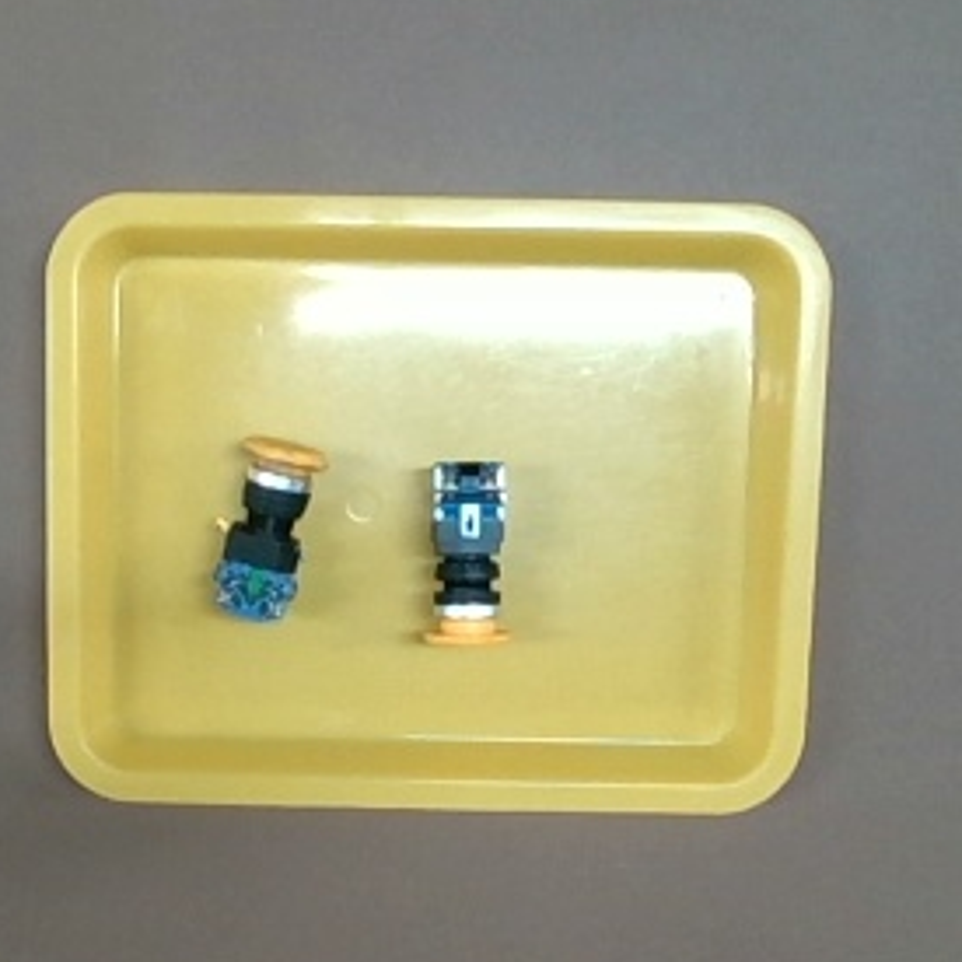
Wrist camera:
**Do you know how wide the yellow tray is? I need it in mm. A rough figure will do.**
331 mm

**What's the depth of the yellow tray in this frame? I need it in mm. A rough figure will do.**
600 mm

